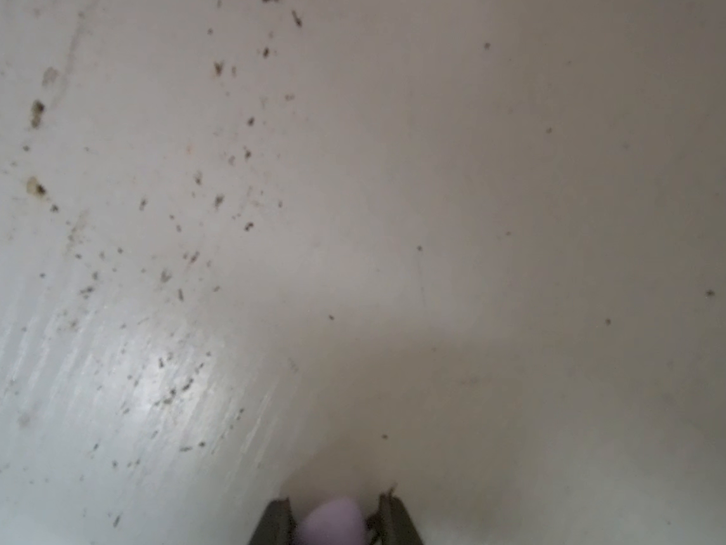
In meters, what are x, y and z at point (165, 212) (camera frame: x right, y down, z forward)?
(-0.040, -0.011, 0.085)

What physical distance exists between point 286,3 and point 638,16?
70 mm

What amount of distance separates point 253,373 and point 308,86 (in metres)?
0.057

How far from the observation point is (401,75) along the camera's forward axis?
87 mm

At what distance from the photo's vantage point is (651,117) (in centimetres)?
9.3

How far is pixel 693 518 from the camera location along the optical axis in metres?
0.104

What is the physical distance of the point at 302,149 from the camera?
8.6 cm

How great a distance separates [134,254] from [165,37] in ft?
0.133

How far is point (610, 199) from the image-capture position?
9.4 centimetres

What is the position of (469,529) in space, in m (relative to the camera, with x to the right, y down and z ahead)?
(0.024, 0.056, 0.101)

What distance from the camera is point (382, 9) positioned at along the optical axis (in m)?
0.085

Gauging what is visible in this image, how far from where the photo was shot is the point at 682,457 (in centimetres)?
10.2

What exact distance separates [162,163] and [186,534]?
7.7cm

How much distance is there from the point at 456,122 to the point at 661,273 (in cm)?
5.4

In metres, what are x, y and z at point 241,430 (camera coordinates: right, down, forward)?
(-0.027, 0.033, 0.093)

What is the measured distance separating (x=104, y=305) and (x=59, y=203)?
0.069 ft

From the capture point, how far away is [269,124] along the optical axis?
85mm

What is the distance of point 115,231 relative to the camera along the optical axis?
8.4cm
